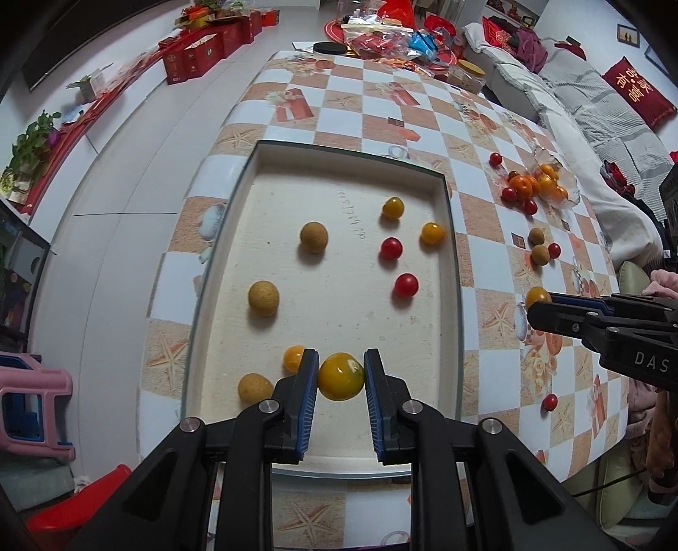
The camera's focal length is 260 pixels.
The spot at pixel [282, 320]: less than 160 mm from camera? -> no
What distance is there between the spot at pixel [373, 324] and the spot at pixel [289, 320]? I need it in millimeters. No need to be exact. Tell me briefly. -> roughly 70 mm
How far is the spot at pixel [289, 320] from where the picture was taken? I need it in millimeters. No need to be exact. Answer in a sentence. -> It's roughly 209 mm from the lens.
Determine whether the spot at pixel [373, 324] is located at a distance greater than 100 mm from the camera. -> yes
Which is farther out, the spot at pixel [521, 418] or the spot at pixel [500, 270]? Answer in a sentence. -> The spot at pixel [500, 270] sits farther back.
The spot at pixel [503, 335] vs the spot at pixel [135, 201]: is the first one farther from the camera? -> no
